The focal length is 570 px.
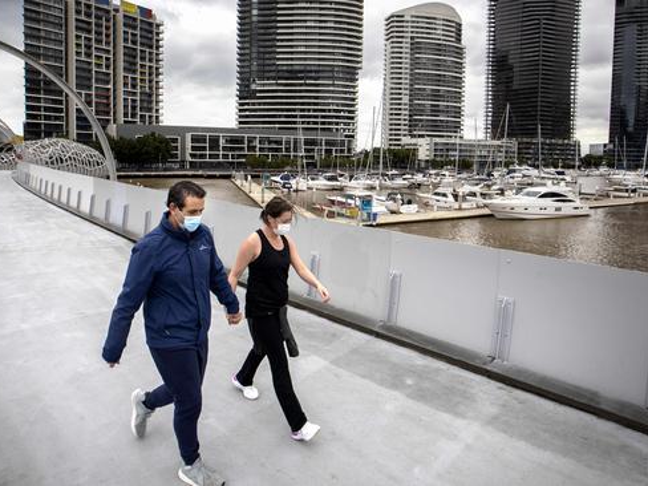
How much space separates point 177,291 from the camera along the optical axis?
326 centimetres

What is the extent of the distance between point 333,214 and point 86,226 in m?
33.3

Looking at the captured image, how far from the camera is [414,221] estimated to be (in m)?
44.3

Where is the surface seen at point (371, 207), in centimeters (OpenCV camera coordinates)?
(347, -261, 4238)

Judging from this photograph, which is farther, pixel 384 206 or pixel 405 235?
pixel 384 206

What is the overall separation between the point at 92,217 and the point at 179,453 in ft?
49.5

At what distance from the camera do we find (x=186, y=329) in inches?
128

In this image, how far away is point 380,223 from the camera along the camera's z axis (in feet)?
137

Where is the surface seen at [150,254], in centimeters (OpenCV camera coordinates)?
(-98, 6, 318)

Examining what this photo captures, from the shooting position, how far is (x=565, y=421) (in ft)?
14.9

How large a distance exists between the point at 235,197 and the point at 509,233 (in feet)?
141

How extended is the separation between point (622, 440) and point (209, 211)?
26.6 feet

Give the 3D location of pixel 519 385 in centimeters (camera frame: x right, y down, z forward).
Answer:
(176, 129, 519)

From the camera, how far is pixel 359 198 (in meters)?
47.0

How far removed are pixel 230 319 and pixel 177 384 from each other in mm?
564

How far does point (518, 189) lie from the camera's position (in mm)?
65774

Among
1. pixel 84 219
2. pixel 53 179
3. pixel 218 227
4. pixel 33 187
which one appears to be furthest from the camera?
pixel 33 187

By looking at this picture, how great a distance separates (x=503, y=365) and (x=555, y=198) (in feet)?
151

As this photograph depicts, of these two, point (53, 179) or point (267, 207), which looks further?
point (53, 179)

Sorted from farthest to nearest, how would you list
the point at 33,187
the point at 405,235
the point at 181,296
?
the point at 33,187, the point at 405,235, the point at 181,296

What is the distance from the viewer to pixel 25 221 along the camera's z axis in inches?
659

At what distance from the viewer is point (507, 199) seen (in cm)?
4714

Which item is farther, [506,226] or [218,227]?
[506,226]
